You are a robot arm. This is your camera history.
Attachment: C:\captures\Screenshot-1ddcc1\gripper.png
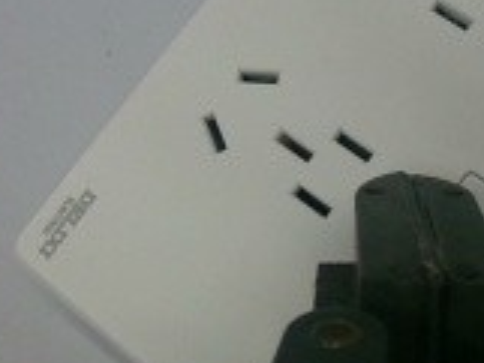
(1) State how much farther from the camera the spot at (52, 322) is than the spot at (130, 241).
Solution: 2.8 centimeters.
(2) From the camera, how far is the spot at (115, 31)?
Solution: 16.9 centimeters.
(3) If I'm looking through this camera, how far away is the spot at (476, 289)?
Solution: 7.0 centimeters.
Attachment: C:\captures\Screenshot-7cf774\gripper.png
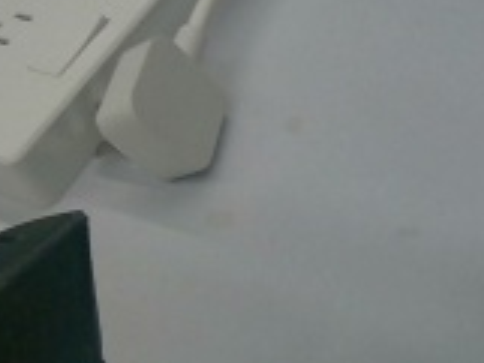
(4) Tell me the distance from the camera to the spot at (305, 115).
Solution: 22.6 centimeters.
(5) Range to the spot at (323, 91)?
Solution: 23.1 centimeters.
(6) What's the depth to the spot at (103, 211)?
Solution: 22.2 centimeters.
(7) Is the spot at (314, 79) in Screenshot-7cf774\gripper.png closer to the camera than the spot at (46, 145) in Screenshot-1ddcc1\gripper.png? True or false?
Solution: False.
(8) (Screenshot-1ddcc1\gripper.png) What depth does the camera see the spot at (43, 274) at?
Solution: 13.2 centimeters.
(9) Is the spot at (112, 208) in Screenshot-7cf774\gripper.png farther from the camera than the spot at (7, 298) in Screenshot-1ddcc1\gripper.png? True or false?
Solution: True.
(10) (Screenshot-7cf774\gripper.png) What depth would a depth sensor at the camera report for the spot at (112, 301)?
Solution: 20.0 centimeters.
